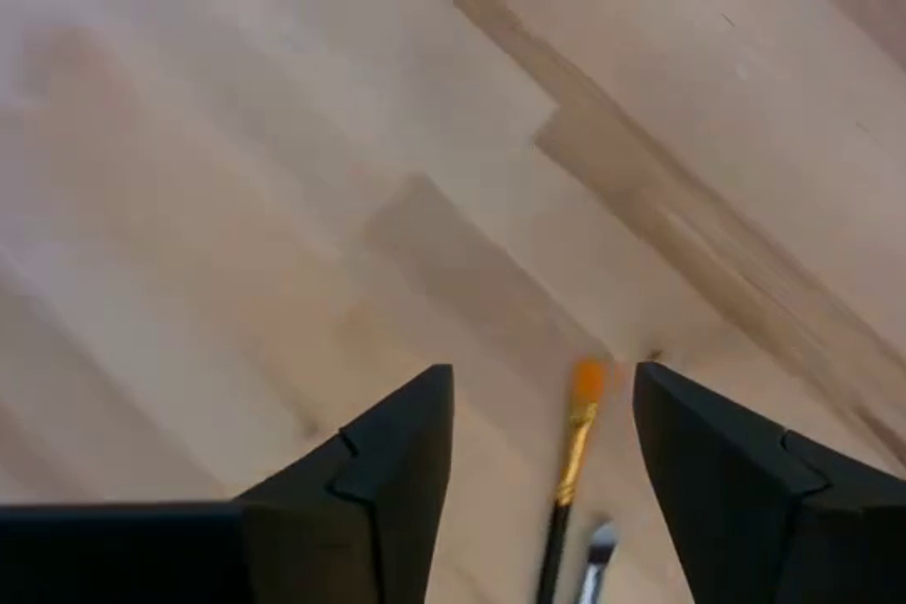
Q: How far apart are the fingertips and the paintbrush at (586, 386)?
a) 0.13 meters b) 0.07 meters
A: b
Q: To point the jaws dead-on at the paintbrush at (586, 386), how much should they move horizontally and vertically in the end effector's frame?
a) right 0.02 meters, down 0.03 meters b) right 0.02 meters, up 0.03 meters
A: a
